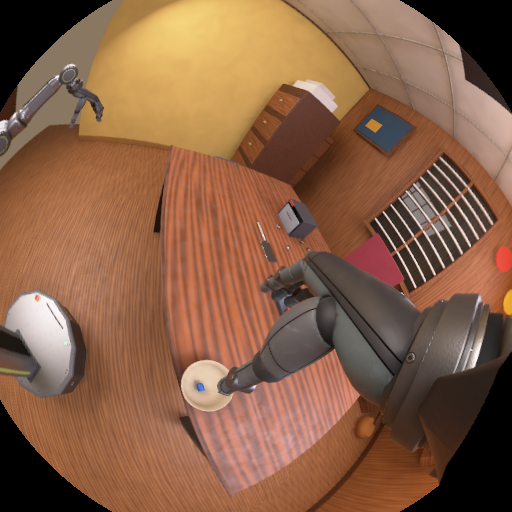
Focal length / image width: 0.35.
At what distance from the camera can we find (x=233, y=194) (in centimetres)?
89.3

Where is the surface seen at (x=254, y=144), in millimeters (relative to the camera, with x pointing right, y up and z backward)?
(-20, 1479, -2029)

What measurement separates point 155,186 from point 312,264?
6.822 feet

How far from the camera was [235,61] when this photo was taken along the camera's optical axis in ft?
4.167

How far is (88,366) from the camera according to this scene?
561 mm

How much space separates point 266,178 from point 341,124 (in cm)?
260.2

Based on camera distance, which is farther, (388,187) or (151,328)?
(388,187)

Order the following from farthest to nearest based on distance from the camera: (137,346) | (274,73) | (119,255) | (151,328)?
(274,73), (119,255), (151,328), (137,346)

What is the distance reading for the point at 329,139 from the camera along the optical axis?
7.692ft

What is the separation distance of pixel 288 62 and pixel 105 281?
10.802ft

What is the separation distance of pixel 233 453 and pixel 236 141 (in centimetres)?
323.7

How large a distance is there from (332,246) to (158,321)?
2.566 metres

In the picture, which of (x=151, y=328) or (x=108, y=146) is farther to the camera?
(x=108, y=146)

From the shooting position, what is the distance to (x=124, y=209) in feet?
4.233

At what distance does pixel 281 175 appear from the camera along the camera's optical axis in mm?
2342

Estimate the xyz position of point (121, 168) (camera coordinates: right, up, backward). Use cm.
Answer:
(-160.0, 104.1, -149.4)

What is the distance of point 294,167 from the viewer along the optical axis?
7.430 feet

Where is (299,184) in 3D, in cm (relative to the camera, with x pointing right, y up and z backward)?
(86.3, 141.8, -324.4)

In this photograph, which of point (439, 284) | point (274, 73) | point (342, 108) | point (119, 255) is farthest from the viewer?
point (342, 108)

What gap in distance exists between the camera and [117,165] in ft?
4.849

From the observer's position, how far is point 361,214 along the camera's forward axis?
2.244 meters

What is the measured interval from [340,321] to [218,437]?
1.604 ft

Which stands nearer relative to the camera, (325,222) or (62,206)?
(62,206)
